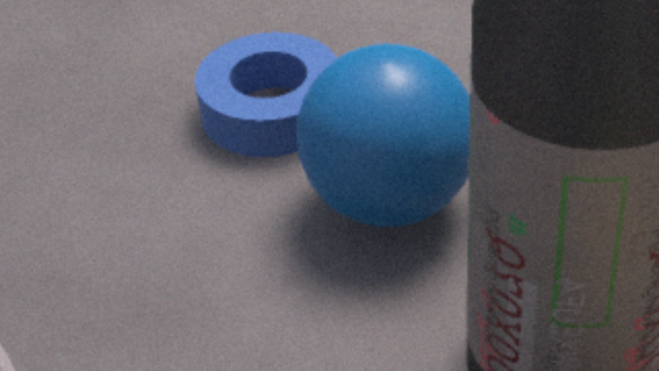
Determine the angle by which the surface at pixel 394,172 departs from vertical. 16 degrees
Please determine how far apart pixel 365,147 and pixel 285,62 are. 11 cm
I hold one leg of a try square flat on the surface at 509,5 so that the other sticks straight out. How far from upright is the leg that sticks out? 63 degrees
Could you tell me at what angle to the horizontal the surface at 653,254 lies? 90 degrees
